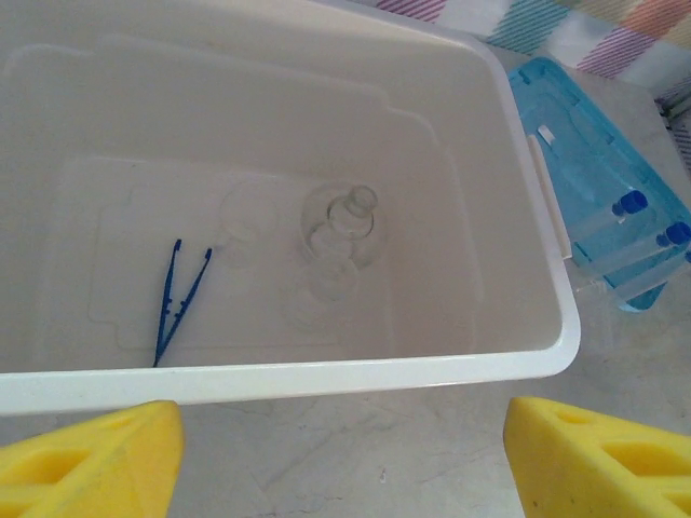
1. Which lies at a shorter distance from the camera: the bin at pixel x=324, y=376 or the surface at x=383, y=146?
Should be the bin at pixel x=324, y=376.
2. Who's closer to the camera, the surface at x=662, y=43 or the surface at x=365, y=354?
Going with the surface at x=365, y=354.
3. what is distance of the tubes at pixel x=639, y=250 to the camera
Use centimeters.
34.5 centimeters from the camera.
